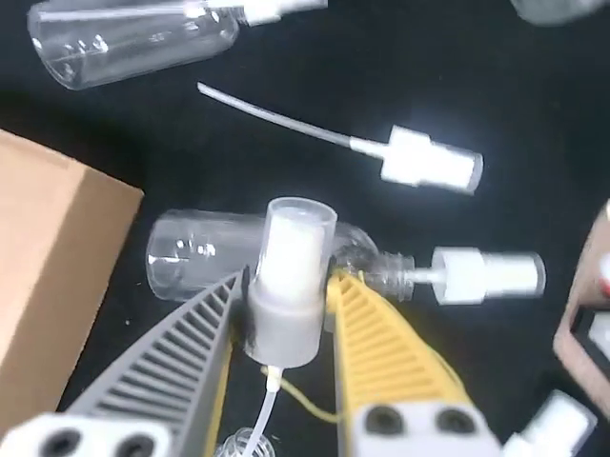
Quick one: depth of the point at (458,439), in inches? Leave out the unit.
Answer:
2.8
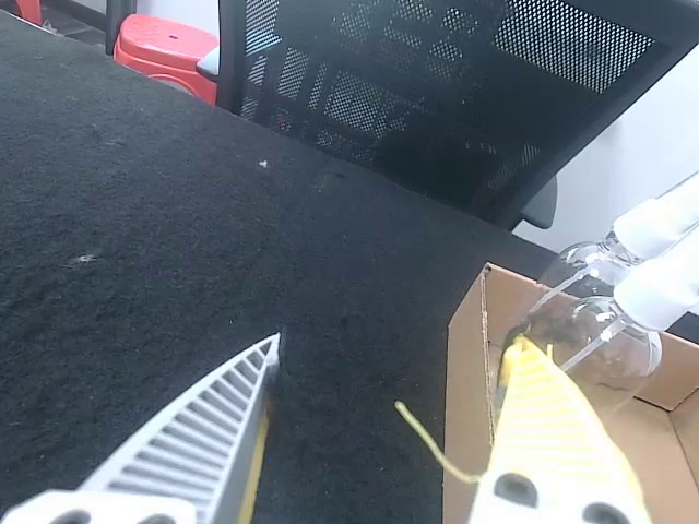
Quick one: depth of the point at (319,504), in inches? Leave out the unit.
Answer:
7.8
